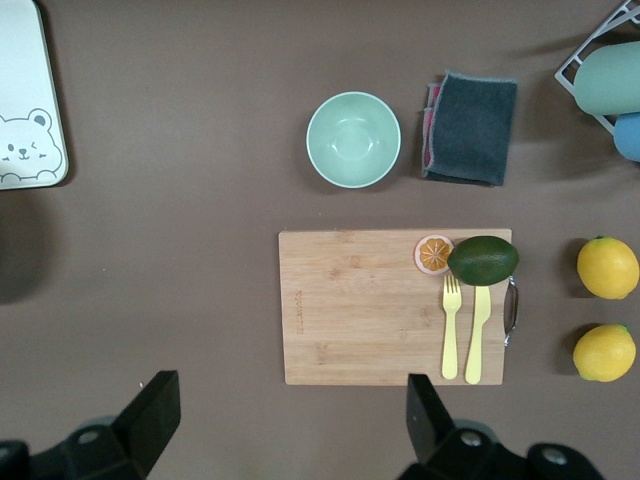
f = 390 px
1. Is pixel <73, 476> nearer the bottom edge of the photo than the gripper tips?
yes
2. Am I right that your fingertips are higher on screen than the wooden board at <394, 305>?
no
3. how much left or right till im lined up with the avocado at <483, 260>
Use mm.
218 millimeters right
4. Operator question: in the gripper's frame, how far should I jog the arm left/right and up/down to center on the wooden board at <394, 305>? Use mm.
120 millimeters right; 80 millimeters down
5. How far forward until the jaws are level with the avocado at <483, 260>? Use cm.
32.6 centimeters
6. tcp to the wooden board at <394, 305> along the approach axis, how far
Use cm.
39.6 centimeters
